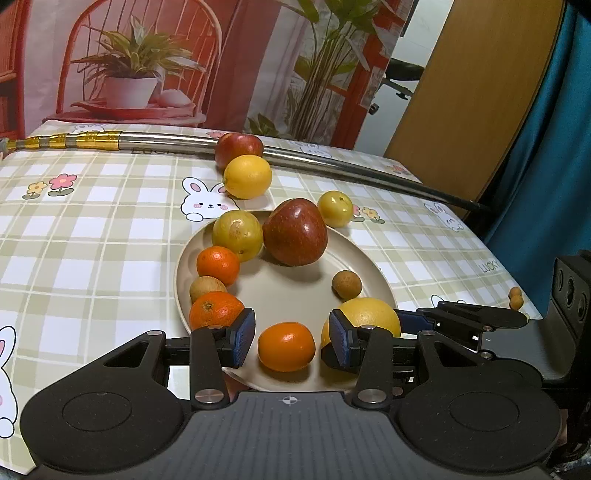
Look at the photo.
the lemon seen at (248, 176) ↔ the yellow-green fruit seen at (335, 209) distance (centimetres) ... 11
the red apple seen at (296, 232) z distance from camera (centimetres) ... 24
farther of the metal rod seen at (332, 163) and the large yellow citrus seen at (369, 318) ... metal rod
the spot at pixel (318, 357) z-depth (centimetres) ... 20
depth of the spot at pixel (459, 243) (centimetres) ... 46
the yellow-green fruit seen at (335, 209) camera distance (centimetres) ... 33
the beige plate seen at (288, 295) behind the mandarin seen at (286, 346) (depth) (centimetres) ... 8
